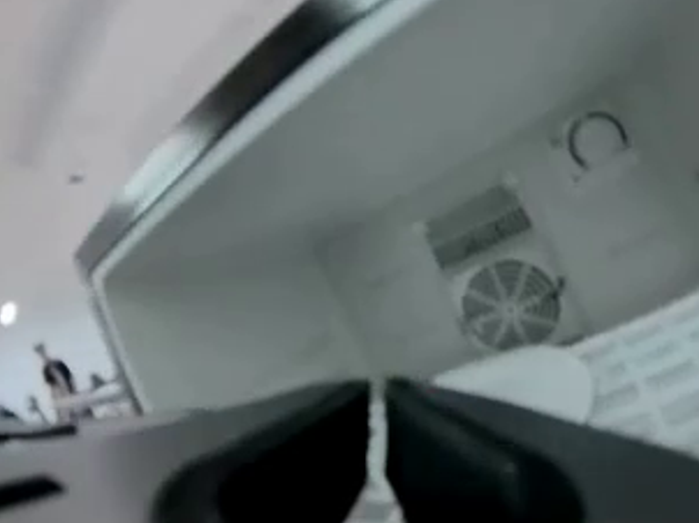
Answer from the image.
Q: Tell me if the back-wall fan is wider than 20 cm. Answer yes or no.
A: No
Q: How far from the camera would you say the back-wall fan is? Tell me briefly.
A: The camera is 27.1 cm from the back-wall fan.
